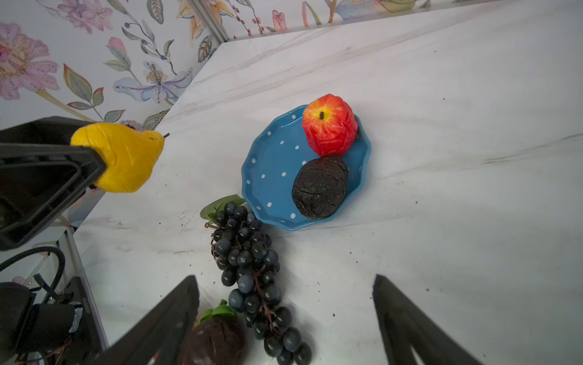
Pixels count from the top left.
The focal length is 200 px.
What is the two-direction offset between the gripper axis and the apple at [329, 123]?
right: 50 millimeters, then up: 31 millimeters
Is the gripper pointing at the blue polka-dot fruit bowl at [280, 151] tightly enough, meaning within 10 millimeters?
no
